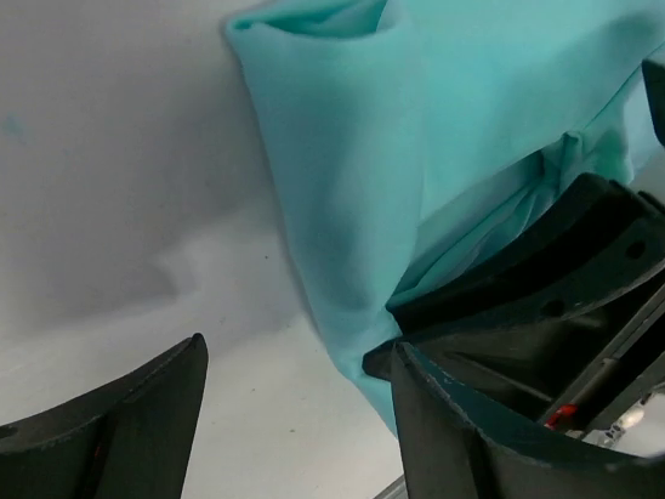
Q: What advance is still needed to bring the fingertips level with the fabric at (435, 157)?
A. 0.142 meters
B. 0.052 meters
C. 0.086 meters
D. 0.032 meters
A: C.
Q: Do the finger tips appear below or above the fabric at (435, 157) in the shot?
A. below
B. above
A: A.
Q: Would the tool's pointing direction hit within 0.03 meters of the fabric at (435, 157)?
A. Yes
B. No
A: B.
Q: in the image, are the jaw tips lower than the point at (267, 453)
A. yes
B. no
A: B.
